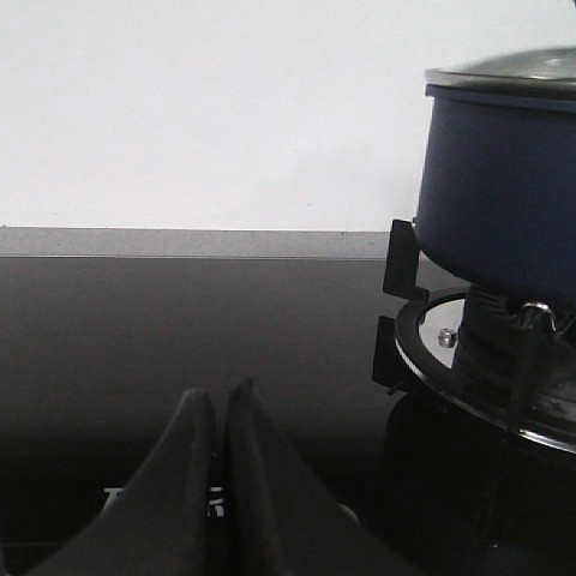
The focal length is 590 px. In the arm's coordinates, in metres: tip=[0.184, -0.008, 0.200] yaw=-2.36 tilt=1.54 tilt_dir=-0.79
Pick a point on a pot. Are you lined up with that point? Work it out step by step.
Pot: pixel (516, 205)
Where the gripper would land if lowered vertically: below the image
Gap right in the image ≈ 0.126 m
Gap up in the image ≈ 0.144 m
Image right, in the arm's axes = (cos(yaw), sin(yaw)) = (cos(-2.36), sin(-2.36)) = (-0.710, -0.704)
Image up, in the arm's axes = (-sin(yaw), cos(yaw)) = (0.704, -0.710)
Move = gap right × image right + gap up × image up = 0.126 × (-0.710, -0.704) + 0.144 × (0.704, -0.710) = (0.012, -0.191) m
Target = tip + move = (0.184, -0.008) + (0.012, -0.191) = (0.196, -0.199) m
Distance to move = √(0.012² + (-0.191)²) = 0.191 m
Lined up (within 0.02 m)? 0.191 ≥ 0.02, so no
